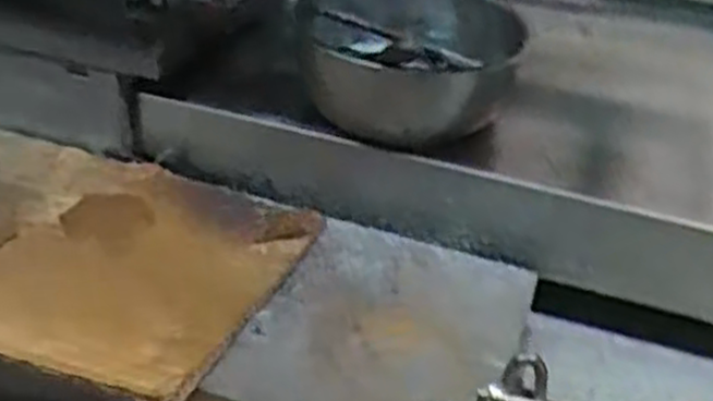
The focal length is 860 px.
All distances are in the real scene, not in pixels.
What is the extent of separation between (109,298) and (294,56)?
25.7cm

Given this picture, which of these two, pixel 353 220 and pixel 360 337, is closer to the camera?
pixel 360 337

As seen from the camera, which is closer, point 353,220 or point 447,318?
point 447,318

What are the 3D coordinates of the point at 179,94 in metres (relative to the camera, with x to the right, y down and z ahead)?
(-0.141, -0.085, 0.692)

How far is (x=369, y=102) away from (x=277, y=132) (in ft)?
0.279

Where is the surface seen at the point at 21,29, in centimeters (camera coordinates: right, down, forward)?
(-25.5, -13.1, 66.7)

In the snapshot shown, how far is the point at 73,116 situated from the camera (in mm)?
699

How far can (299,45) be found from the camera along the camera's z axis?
70.5 centimetres

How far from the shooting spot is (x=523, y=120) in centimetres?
66.7

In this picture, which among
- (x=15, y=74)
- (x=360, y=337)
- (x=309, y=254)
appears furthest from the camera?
(x=15, y=74)

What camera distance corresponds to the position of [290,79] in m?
0.700

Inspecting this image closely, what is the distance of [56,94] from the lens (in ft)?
2.265

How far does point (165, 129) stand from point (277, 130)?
0.311 feet

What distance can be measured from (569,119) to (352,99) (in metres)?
0.182

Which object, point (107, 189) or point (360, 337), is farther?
point (107, 189)

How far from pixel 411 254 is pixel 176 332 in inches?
7.24

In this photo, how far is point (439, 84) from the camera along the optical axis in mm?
596

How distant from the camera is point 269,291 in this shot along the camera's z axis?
1.856 ft

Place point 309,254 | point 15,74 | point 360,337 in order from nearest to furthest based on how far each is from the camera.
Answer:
point 360,337 → point 309,254 → point 15,74

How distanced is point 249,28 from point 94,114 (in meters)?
0.141

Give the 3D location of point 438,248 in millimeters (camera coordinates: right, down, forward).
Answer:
(61, 36, 635)

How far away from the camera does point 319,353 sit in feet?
1.732

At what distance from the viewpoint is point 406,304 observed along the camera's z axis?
0.581 meters
